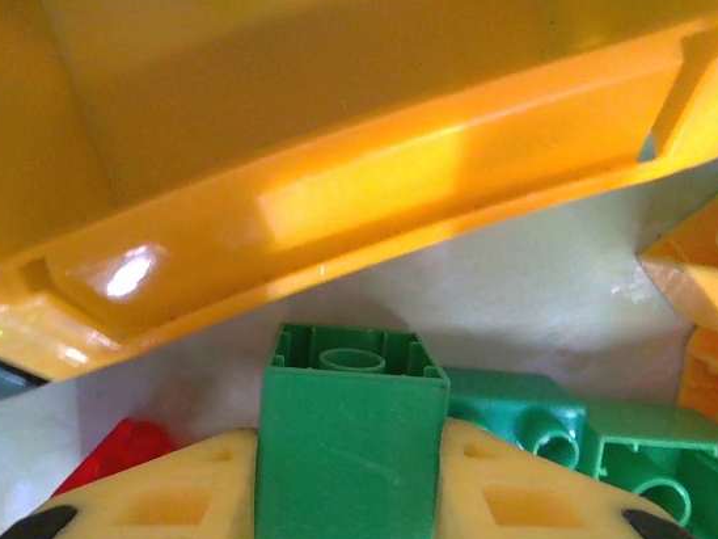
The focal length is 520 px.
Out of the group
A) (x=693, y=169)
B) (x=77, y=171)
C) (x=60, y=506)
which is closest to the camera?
(x=60, y=506)

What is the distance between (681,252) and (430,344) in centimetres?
5.6

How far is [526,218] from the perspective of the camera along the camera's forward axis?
0.386 feet

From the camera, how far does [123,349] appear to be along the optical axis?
0.264ft

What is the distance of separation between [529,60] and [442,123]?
53mm

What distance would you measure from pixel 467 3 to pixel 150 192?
77mm

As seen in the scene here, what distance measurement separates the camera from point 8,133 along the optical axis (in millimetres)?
76

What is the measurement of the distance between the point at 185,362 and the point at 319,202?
2.59 inches

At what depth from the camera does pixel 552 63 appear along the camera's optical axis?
6.8cm

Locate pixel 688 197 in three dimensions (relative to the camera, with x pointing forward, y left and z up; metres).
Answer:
(0.119, -0.075, 0.016)

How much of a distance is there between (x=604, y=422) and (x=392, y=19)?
0.095m

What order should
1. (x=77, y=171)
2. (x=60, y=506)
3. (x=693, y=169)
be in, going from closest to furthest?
1. (x=60, y=506)
2. (x=77, y=171)
3. (x=693, y=169)

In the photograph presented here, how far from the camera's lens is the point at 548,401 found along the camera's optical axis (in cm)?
10.6

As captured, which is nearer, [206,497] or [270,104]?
[206,497]

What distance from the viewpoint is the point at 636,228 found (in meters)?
0.119

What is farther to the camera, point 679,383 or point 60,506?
point 679,383

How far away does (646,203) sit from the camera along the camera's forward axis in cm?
11.8

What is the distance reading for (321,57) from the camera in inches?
4.18

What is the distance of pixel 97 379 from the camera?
0.118 m

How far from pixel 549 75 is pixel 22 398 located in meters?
0.128

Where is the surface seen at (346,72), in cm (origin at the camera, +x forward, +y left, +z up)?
(10.7, 0.3, 4.1)

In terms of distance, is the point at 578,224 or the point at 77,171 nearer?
the point at 77,171

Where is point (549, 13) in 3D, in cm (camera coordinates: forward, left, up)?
(10.6, -3.9, 5.2)
